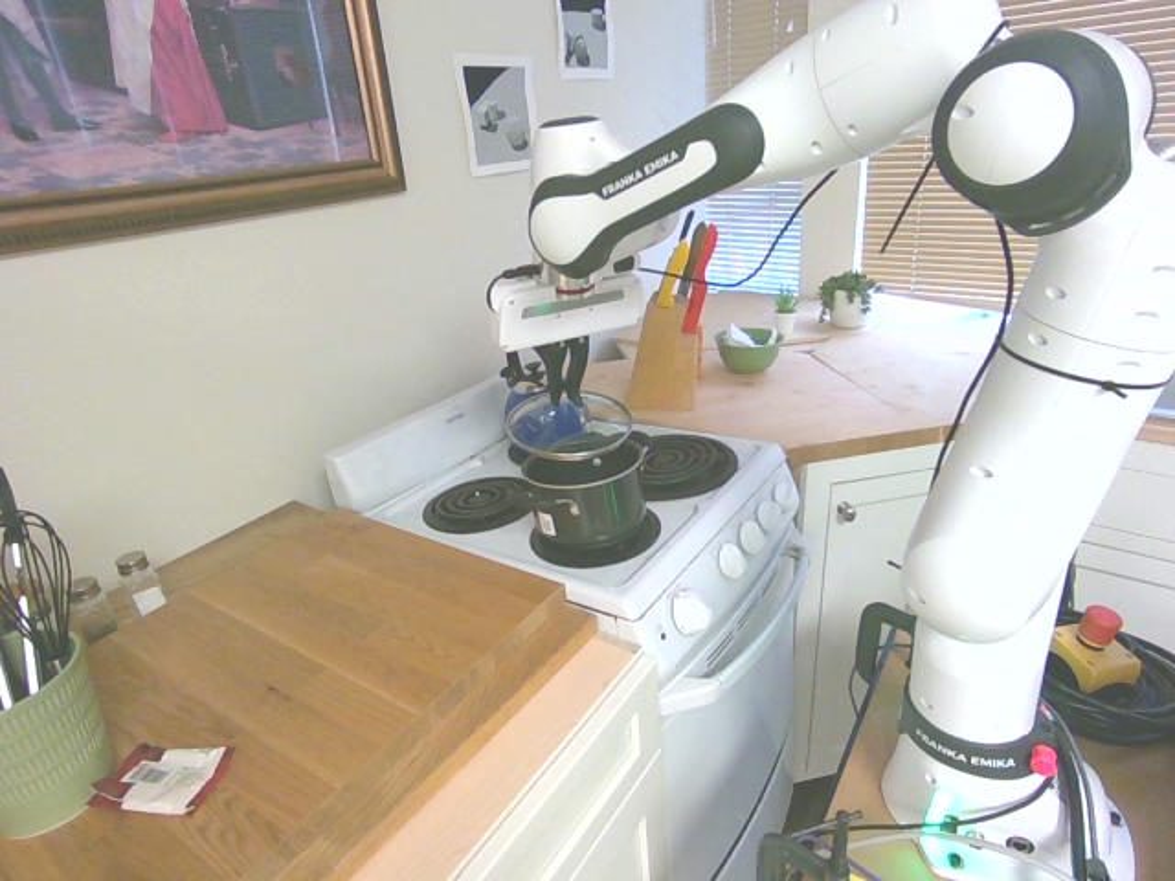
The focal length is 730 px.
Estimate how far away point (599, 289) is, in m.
0.89
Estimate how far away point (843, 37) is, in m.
0.55
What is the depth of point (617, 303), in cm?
91.8
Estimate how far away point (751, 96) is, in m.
0.58
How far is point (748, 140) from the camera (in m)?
0.58
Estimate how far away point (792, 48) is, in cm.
58.0
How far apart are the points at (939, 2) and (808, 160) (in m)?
0.13
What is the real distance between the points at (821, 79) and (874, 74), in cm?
4.0
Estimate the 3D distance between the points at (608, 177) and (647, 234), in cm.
10.5
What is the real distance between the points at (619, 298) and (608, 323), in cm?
3.5
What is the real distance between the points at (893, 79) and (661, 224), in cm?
27.1
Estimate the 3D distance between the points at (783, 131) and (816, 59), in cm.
5.4
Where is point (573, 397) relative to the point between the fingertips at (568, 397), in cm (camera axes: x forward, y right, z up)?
-1.1, 0.8, -0.1
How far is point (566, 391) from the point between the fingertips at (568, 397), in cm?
2.2
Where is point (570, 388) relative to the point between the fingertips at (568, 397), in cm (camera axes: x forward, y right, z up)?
-2.1, 0.3, 1.1
